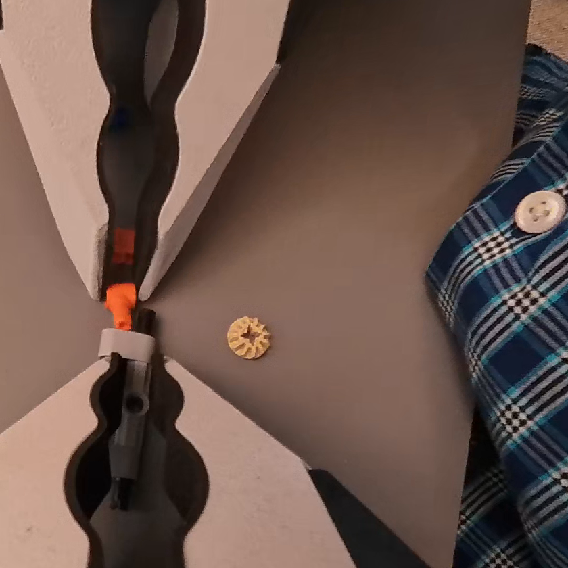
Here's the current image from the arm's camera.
For the spot at pixel (x=468, y=350) versus the spot at pixel (x=90, y=543), closer to the camera is the spot at pixel (x=90, y=543).
The spot at pixel (x=59, y=541) lies at roughly 0.07m from the camera.
The spot at pixel (x=193, y=76) has a depth from the camera of 0.13m.
Of the spot at pixel (x=443, y=384) and the spot at pixel (x=50, y=485), the one farther from the camera is the spot at pixel (x=443, y=384).
The depth of the spot at pixel (x=264, y=525) is 0.08m.
Going straight from the spot at pixel (x=59, y=541) to the spot at pixel (x=193, y=76) covers 0.10m.
